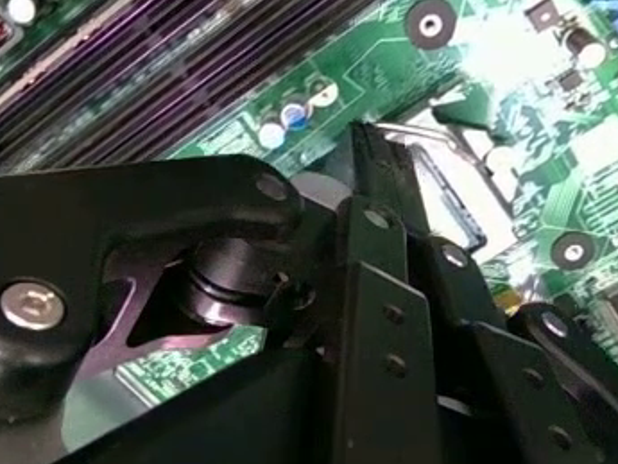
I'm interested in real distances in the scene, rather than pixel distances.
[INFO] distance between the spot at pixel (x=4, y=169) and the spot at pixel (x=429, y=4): 4 inches
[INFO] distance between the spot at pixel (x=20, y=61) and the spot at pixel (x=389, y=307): 5 inches
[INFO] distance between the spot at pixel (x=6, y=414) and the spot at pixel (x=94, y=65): 4 inches
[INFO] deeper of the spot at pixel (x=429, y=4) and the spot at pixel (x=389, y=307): The spot at pixel (x=429, y=4)
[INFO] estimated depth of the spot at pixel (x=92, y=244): 3 inches
